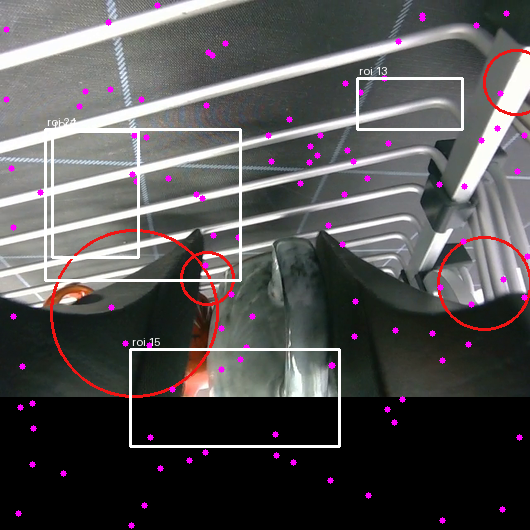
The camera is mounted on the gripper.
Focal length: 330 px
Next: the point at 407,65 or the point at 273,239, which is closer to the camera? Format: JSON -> {"estimate": "point at 407,65"}
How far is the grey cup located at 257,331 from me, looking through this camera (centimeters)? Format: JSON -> {"estimate_cm": 14.8}
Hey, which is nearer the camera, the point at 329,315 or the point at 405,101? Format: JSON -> {"estimate": "point at 329,315"}
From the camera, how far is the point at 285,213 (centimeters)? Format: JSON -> {"estimate_cm": 22.5}
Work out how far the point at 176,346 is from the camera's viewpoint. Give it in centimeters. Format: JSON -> {"estimate_cm": 10.1}
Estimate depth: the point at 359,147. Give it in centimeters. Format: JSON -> {"estimate_cm": 18.5}
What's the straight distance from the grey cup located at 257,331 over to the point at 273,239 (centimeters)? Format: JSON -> {"estimate_cm": 11.2}
